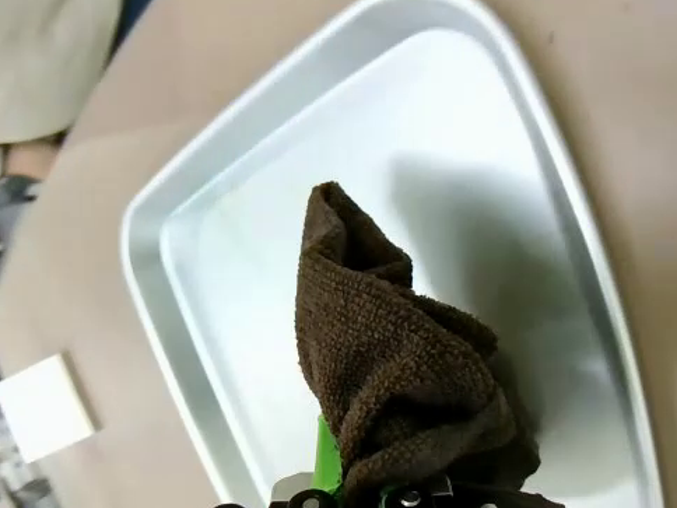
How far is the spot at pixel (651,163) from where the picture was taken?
162 mm
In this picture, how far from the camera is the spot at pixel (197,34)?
288 mm
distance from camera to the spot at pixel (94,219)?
420 mm
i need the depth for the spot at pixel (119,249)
402 mm
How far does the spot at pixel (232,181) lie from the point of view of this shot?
296 mm
